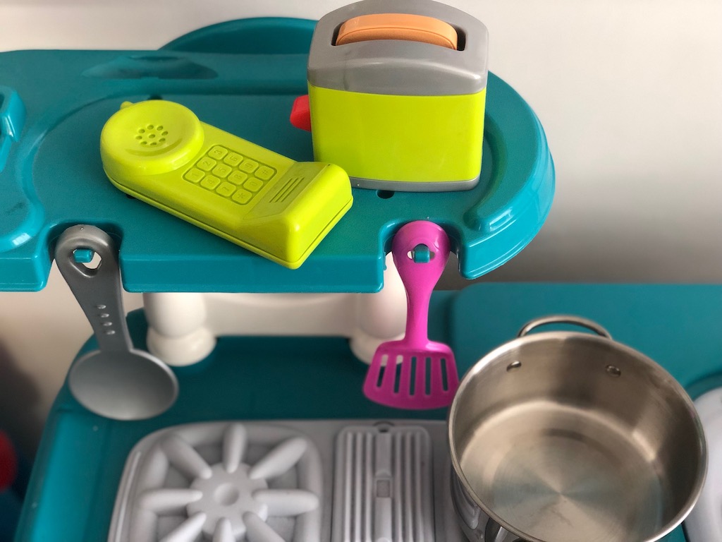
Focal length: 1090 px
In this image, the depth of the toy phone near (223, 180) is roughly 24.6 in.
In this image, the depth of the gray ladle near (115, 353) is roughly 30.4 in.
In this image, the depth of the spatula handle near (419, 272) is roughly 25.1 in.
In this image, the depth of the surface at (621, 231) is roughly 35.9 in.
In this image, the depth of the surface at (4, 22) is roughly 30.1 in.
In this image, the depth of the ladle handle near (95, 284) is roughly 25.6 in.
